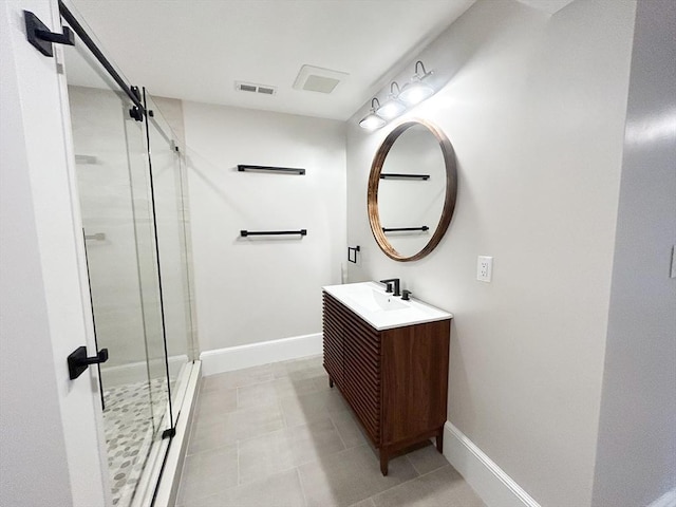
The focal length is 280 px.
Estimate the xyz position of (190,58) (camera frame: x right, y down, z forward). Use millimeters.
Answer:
(-890, -1178, 1683)

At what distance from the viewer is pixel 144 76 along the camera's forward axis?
1884 mm

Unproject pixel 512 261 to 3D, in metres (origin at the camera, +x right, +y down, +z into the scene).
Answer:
(0.74, 0.03, 1.18)

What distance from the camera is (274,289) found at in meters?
2.68

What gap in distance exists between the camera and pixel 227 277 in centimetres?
253

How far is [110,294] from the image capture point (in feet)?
4.50

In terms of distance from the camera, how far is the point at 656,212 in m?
0.95

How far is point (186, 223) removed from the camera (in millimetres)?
2359

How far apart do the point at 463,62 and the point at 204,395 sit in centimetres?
277

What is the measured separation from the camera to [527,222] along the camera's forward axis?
112cm

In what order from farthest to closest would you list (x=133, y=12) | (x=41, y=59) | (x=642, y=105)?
(x=133, y=12)
(x=642, y=105)
(x=41, y=59)

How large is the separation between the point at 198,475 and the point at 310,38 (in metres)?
2.42

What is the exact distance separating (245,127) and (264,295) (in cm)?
152

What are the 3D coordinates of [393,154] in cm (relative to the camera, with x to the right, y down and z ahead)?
(40, -72, 203)

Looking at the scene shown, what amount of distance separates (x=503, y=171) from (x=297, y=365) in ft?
7.49

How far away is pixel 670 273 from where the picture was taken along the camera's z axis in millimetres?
1034

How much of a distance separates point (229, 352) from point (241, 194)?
143 cm

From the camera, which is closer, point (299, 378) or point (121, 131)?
point (121, 131)

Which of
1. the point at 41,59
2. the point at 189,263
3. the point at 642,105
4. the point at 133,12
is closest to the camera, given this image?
the point at 41,59

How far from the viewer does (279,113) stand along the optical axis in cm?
251

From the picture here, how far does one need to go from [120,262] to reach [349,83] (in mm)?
1833

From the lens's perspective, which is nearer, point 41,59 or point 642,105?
point 41,59
